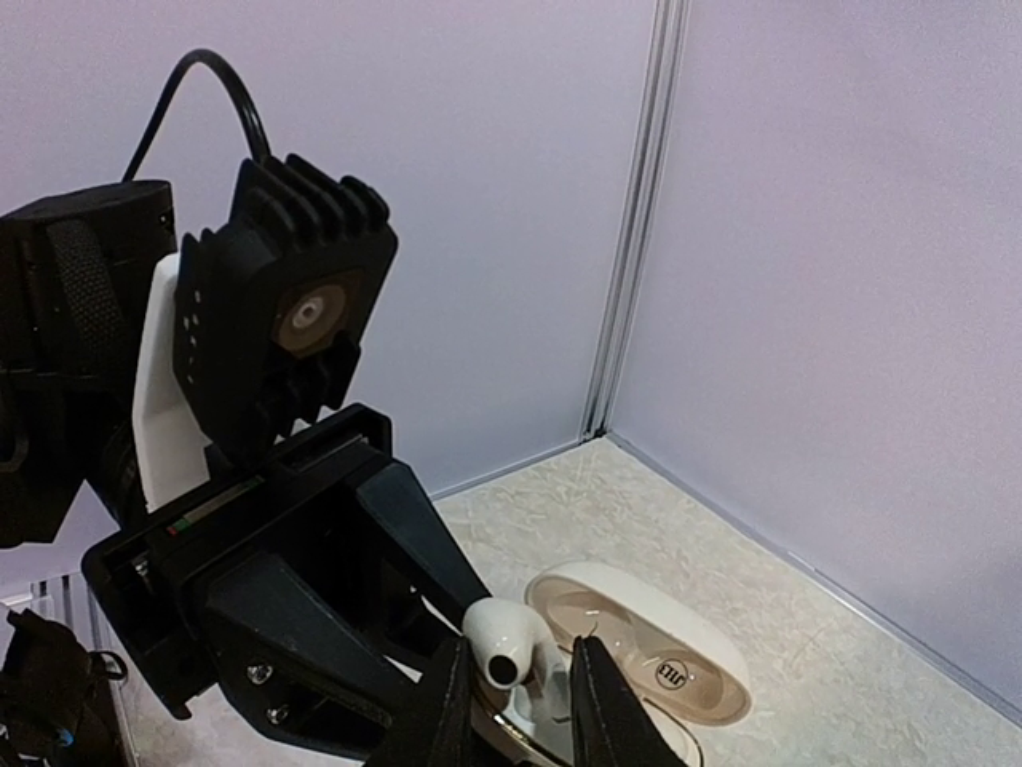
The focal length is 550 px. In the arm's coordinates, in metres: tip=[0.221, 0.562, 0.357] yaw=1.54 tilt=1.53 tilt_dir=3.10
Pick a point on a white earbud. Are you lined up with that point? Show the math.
White earbud: at (508, 636)
Going straight down, the gripper lands at: (519, 662)
Gap right in the image ≈ -0.002 m
Gap up in the image ≈ 0.002 m
Image right, in the arm's axes = (cos(yaw), sin(yaw)) = (cos(1.54), sin(1.54)) = (0.031, 1.000)
Image up, in the arm's axes = (-sin(yaw), cos(yaw)) = (-1.000, 0.031)
Move = gap right · image right + gap up · image up = -0.002 · (0.031, 1.000) + 0.002 · (-1.000, 0.031) = (-0.002, -0.002) m
New position = tip + move = (0.221, 0.562) + (-0.002, -0.002) = (0.219, 0.560) m
Distance to move = √((-0.002)² + (-0.002)²) = 0.003 m
Lined up (within 0.02 m)? 0.003 < 0.02, so yes
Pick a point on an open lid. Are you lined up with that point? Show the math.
Open lid: at (663, 647)
Going straight down, the gripper lands at: (519, 662)
Gap right in the image ≈ 0.029 m
Gap up in the image ≈ 0.003 m
Image right, in the arm's axes = (cos(yaw), sin(yaw)) = (cos(1.54), sin(1.54)) = (0.031, 1.000)
Image up, in the arm's axes = (-sin(yaw), cos(yaw)) = (-1.000, 0.031)
Move = gap right · image right + gap up · image up = 0.029 · (0.031, 1.000) + 0.003 · (-1.000, 0.031) = (-0.002, 0.029) m
New position = tip + move = (0.221, 0.562) + (-0.002, 0.029) = (0.219, 0.591) m
Distance to move = √((-0.002)² + 0.029²) = 0.029 m
Lined up (within 0.02 m)? 0.029 ≥ 0.02, so no
